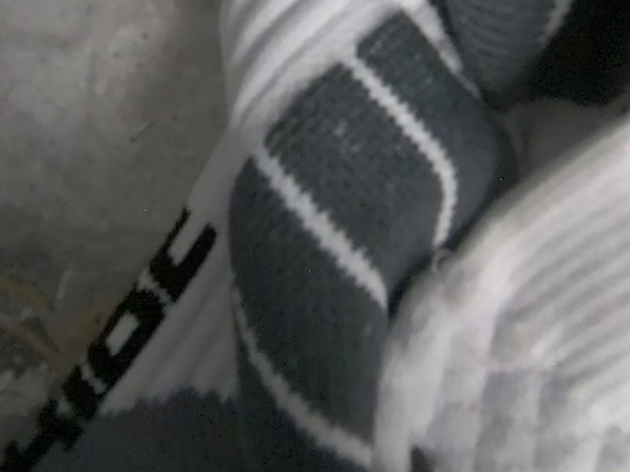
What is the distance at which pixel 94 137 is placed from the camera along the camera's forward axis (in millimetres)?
94

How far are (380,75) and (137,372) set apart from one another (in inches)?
2.23

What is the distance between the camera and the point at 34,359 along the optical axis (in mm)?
101

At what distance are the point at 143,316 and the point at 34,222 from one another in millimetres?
22

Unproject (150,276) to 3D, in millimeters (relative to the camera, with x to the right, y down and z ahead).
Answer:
(-25, 5, 95)

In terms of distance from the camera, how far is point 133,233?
9.7 cm

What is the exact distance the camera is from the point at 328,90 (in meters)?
0.07

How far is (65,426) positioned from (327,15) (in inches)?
2.80

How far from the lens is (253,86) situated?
73 millimetres

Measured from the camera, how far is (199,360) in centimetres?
9.6

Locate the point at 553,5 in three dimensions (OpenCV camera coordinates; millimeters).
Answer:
(31, -28, 75)

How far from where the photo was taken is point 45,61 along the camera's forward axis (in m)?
0.09

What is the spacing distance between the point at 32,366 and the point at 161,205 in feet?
0.10

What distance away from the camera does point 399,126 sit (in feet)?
0.23

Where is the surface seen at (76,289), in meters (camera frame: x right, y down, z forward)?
(-0.037, 0.007, 0.099)

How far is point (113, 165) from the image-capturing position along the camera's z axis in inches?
3.74
